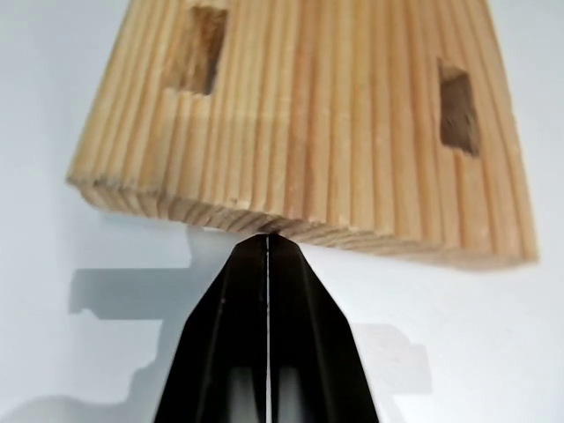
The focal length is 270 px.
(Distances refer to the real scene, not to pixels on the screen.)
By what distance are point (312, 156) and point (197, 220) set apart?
1.93 inches

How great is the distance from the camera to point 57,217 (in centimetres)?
10.9

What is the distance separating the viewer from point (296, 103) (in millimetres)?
93

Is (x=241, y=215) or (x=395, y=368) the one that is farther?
(x=395, y=368)

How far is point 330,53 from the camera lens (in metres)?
0.101

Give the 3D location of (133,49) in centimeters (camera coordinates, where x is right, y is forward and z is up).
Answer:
(-4.9, 9.3, 6.2)

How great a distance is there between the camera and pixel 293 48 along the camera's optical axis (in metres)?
0.099

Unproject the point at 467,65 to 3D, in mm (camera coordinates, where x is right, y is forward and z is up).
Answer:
(83, 114, 69)

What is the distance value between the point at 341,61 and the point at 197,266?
9.7 centimetres

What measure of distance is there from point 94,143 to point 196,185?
1.34 inches

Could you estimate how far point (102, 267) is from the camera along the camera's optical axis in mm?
107

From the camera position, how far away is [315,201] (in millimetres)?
85

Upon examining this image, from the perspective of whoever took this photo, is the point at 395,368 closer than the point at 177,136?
No

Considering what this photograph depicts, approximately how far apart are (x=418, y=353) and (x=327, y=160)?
89 mm

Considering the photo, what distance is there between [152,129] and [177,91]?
0.055 feet

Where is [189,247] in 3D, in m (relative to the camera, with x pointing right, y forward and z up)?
(-0.035, 0.110, -0.009)

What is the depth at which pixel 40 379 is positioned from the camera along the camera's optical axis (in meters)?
0.096

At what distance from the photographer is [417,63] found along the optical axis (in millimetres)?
108

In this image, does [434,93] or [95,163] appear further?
[434,93]

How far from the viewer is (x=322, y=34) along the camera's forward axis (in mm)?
103
